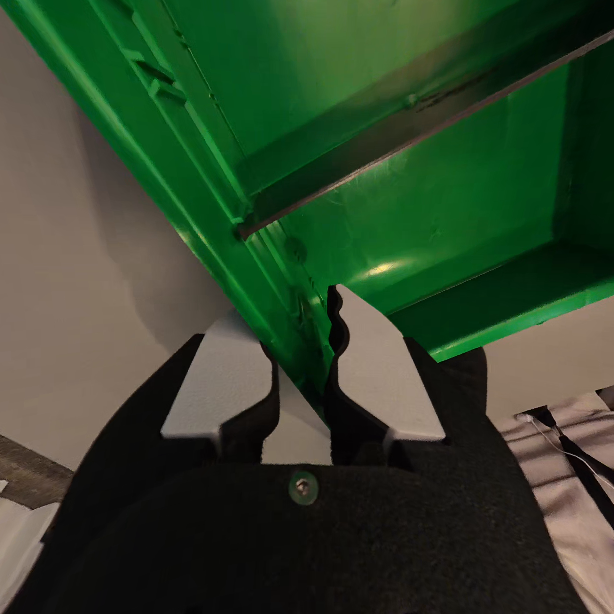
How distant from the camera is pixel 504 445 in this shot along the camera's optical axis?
0.200 feet

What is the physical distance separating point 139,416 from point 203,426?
0.017m

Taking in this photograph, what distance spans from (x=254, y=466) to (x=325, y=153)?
0.478 feet

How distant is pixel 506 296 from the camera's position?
0.177m

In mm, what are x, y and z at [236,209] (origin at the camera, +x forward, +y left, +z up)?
(98, 27, 37)

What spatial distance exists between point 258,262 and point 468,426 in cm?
8.5

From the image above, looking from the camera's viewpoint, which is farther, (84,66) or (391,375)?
(391,375)

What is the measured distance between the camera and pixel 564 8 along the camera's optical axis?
0.120 metres

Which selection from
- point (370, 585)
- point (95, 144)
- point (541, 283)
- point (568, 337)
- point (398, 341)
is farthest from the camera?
point (568, 337)

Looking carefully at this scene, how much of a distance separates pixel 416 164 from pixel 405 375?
0.132m

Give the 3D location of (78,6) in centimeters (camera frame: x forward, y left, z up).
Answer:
(5.6, 5.0, 6.5)

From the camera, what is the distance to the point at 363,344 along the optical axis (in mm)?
90

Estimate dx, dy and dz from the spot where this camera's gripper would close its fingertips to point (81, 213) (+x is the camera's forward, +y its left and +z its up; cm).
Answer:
(0.7, 13.0, 4.6)

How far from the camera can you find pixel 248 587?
38 mm

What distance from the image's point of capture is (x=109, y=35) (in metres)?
0.062

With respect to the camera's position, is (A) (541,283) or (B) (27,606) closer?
(B) (27,606)

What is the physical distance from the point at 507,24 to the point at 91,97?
177 mm

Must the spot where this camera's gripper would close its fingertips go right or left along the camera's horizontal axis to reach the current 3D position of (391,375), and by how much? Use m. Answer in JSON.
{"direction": "right", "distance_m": 0.027}

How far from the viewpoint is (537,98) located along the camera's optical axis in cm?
13.9

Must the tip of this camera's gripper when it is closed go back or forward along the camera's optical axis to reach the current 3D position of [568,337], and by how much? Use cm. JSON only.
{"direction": "forward", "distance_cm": 11.4}

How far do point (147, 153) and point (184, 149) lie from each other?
0.069 ft

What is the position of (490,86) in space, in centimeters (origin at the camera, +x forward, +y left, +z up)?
(9.5, -6.8, 8.2)

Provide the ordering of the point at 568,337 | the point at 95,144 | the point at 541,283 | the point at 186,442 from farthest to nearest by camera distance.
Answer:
the point at 568,337 → the point at 541,283 → the point at 95,144 → the point at 186,442

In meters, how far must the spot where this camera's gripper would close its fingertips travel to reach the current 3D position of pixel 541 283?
0.161

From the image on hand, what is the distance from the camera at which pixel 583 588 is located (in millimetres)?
278

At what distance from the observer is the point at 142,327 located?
0.645 ft

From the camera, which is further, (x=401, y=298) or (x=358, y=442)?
(x=401, y=298)
